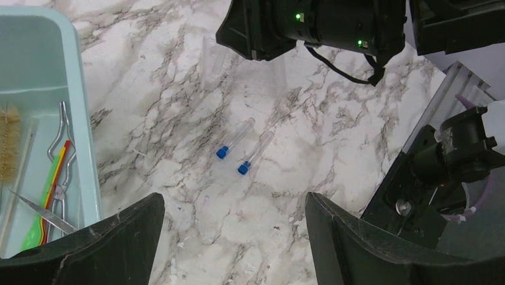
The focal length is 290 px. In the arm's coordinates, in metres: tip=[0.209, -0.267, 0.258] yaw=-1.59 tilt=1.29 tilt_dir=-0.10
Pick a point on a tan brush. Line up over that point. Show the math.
Tan brush: at (6, 119)
Where the gripper would land: (195, 251)
Gap right in the image ≈ -0.236 m
Gap up in the image ≈ 0.142 m
Image right, in the arm's axes = (cos(yaw), sin(yaw)) = (cos(-1.59), sin(-1.59)) = (-0.019, -1.000)
Image up, in the arm's axes = (-sin(yaw), cos(yaw)) = (1.000, -0.019)
Move = gap right × image right + gap up × image up = -0.236 × (-0.019, -1.000) + 0.142 × (1.000, -0.019) = (0.146, 0.233) m
Goal = tip + move = (0.209, -0.267) + (0.146, 0.233) = (0.355, -0.034) m
Length of the move = √(0.146² + 0.233²) = 0.275 m
Lined up to begin with (within 0.02 m)? 0.275 ≥ 0.02, so no
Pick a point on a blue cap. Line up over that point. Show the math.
Blue cap: at (244, 167)
Where the gripper would land: (195, 251)
Gap right in the image ≈ 0.060 m
Gap up in the image ≈ 0.115 m
Image right, in the arm's axes = (cos(yaw), sin(yaw)) = (cos(-1.59), sin(-1.59)) = (-0.019, -1.000)
Image up, in the arm's axes = (-sin(yaw), cos(yaw)) = (1.000, -0.019)
Move = gap right × image right + gap up × image up = 0.060 × (-0.019, -1.000) + 0.115 × (1.000, -0.019) = (0.114, -0.062) m
Goal = tip + move = (0.209, -0.267) + (0.114, -0.062) = (0.323, -0.329) m
Length of the move = √(0.114² + (-0.062)²) = 0.130 m
Lined up to begin with (within 0.02 m)? 0.130 ≥ 0.02, so no
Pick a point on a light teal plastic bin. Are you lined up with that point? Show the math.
Light teal plastic bin: at (23, 56)
Where the gripper would land: (195, 251)
Gap right in the image ≈ -0.199 m
Gap up in the image ≈ 0.180 m
Image right, in the arm's axes = (cos(yaw), sin(yaw)) = (cos(-1.59), sin(-1.59)) = (-0.019, -1.000)
Image up, in the arm's axes = (-sin(yaw), cos(yaw)) = (1.000, -0.019)
Move = gap right × image right + gap up × image up = -0.199 × (-0.019, -1.000) + 0.180 × (1.000, -0.019) = (0.184, 0.196) m
Goal = tip + move = (0.209, -0.267) + (0.184, 0.196) = (0.393, -0.071) m
Length of the move = √(0.184² + 0.196²) = 0.269 m
Lined up (within 0.02 m)? 0.269 ≥ 0.02, so no
